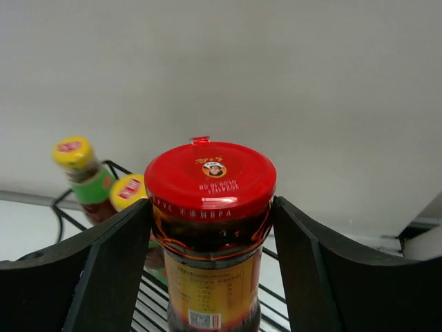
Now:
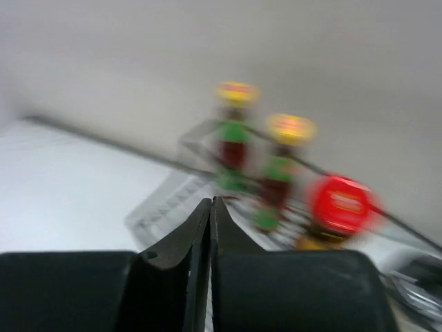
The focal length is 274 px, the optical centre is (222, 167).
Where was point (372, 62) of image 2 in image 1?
[243, 76]
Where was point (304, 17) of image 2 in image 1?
[156, 37]
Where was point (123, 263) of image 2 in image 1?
on the gripper
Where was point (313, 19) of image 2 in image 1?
[166, 39]
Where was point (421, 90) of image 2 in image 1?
[300, 99]
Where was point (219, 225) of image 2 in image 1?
on the gripper
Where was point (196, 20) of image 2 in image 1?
[40, 53]
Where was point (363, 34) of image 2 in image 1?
[223, 49]
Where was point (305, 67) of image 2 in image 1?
[178, 89]
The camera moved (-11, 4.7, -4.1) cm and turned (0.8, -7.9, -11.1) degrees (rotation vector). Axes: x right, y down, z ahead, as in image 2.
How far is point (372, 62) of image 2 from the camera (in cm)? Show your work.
Same point in image 1: (243, 76)
Lens distortion: small
Without the rotation = (243, 76) rotated by (-0.8, 7.9, 11.1) degrees = (299, 88)
Disparity in x = 299 - 372 = -73 px
Pixels from centre = 299 - 222 = 77 px
Depth = (focal length × move right - pixels from centre × move ahead) / disparity = (274 × (-11) - 77 × (-4.1)) / (-73) = (-3014 - (-315.7)) / (-73) = -2698.3 / (-73) = 37.0 cm
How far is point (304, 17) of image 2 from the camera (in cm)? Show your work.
Same point in image 1: (156, 37)
Lens distortion: small
Without the rotation = (156, 37) rotated by (-0.8, 7.9, 11.1) degrees = (220, 37)
Disparity in x = 220 - 304 = -84 px
Pixels from centre = 220 - 222 = -2 px
Depth = (focal length × move right - pixels from centre × move ahead) / disparity = (274 × (-11) - (-2) × (-4.1)) / (-84) = (-3014 - 8.2) / (-84) = -3022.2 / (-84) = 36.0 cm
